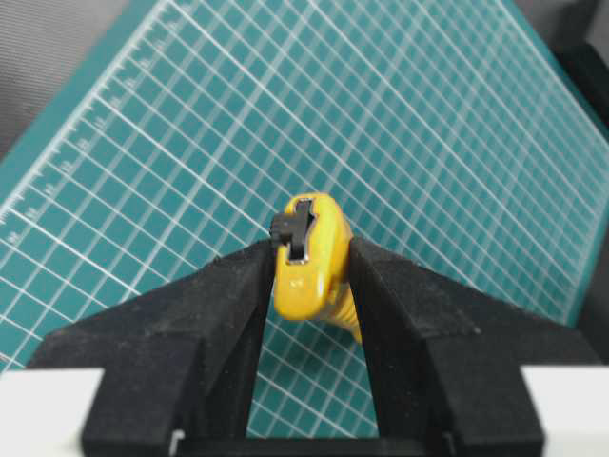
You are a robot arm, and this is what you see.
What's the depth to point [152, 60]?
roughly 21.1 centimetres
Is the cutter located at [306, 276] nearer to the point the photo was taken from than point [183, 123]? (yes/no)
yes
If you measured straight from point [417, 141] to the cutter located at [306, 276] with a ruler, what would you get?
roughly 16.3 centimetres
What distance is point [411, 22] from the camera at?
roughly 27.7 centimetres
Give the 3D distance separating point [411, 22] and point [135, 266].
roughly 16.4 centimetres
In three-dimensional space, how far apart are point [152, 60] and point [183, 123]?
roughly 2.3 centimetres
Identify the one closer to the camera: point [135, 266] or point [531, 315].
point [531, 315]
